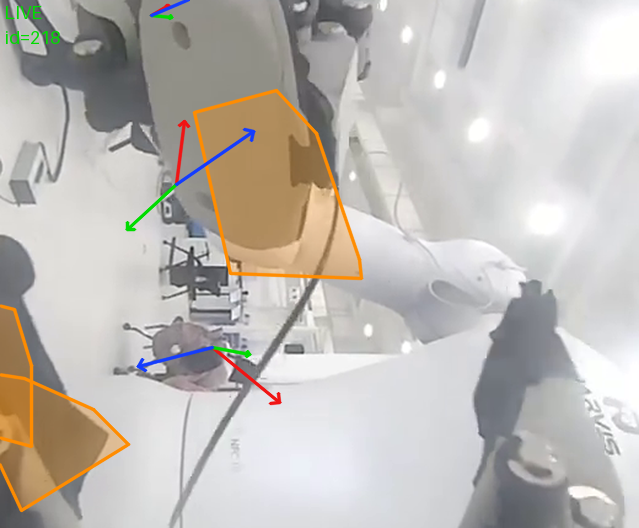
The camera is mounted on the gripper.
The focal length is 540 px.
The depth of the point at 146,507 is 39cm.
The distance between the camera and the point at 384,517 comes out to 39cm.
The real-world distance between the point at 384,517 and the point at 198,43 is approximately 37cm.
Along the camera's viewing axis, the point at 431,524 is 39cm out.
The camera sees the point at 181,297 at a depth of 535cm.
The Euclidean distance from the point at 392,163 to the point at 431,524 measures 622cm.
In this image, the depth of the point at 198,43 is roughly 11cm.
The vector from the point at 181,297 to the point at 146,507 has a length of 512cm.
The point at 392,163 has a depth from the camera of 643cm.
